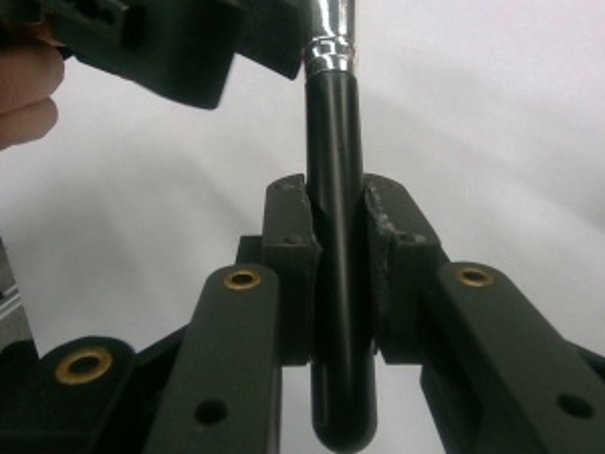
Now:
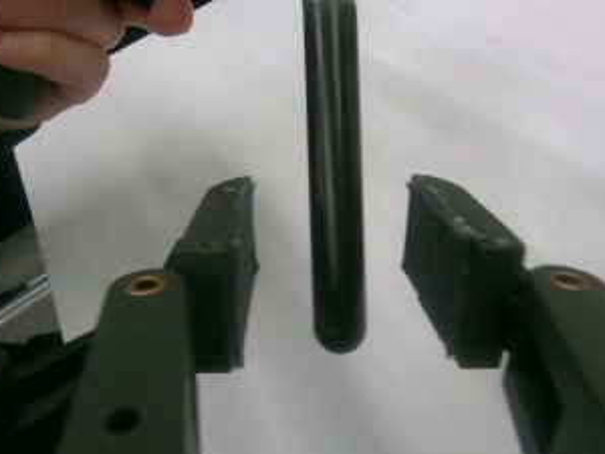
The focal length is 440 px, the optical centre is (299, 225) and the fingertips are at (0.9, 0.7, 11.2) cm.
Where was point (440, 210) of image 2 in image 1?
[372, 208]
